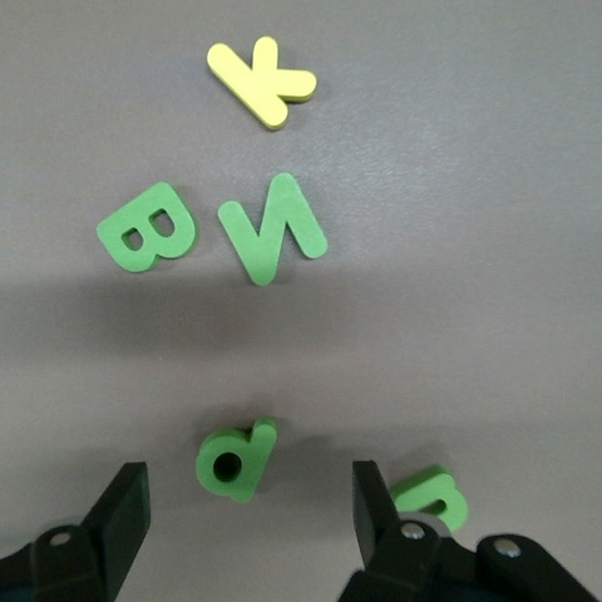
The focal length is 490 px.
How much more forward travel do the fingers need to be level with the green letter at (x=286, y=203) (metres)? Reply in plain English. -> It's 0.012 meters.
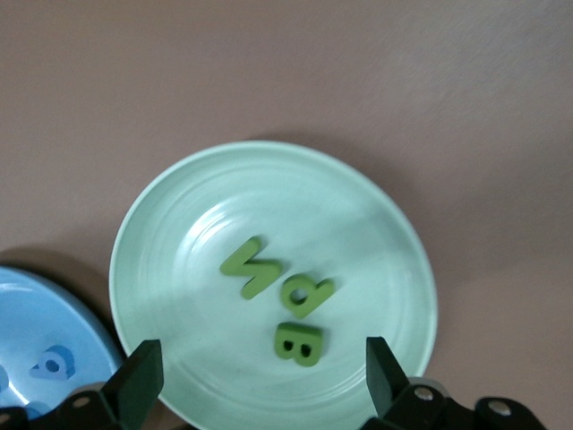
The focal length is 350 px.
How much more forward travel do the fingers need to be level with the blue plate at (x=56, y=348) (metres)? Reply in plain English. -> It's 0.096 meters.
